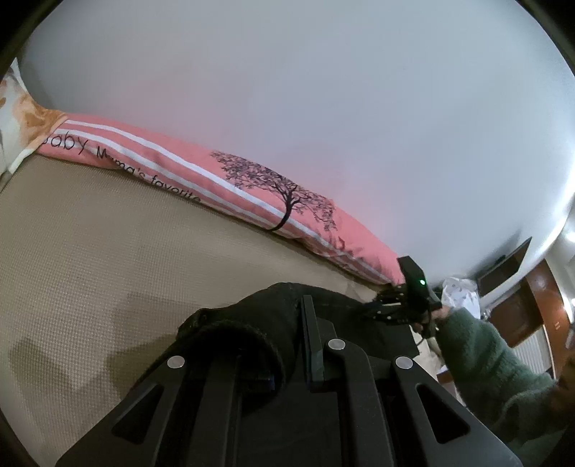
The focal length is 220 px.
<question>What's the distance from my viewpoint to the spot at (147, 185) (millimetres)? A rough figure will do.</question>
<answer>245 millimeters</answer>
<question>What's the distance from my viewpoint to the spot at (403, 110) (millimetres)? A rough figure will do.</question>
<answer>403 millimeters</answer>
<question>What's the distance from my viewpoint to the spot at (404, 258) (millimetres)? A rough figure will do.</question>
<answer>392 millimeters</answer>
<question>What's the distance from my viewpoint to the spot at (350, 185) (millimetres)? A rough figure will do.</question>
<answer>555 millimeters</answer>
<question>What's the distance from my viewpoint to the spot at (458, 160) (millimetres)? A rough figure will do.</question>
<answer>518 millimeters</answer>
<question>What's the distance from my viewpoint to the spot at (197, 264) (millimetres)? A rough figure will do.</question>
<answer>242 millimeters</answer>
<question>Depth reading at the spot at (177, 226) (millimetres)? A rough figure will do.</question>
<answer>249 millimeters</answer>
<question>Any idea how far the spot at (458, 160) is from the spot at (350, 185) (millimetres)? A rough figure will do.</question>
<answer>390 millimeters</answer>
